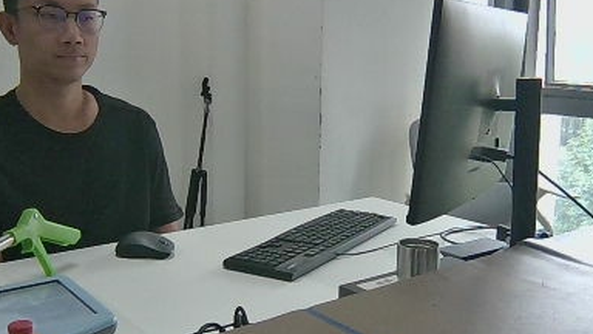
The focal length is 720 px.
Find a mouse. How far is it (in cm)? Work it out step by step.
Position in the image: (152, 245)
Edge pixels: (118, 243), (174, 246)
Size in pixels = sqrt((174 - 118)**2 + (246 - 243)**2) = 56 px
Actual size ~ 9.9 cm
Distance = focal length * actual size / size in pixels = 720 * 9.9 / 56 = 127.3 cm
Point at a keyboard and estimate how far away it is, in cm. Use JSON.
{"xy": [298, 251], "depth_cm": 129.1}
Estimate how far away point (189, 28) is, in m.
2.804
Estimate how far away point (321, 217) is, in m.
1.547
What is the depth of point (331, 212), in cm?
165.9
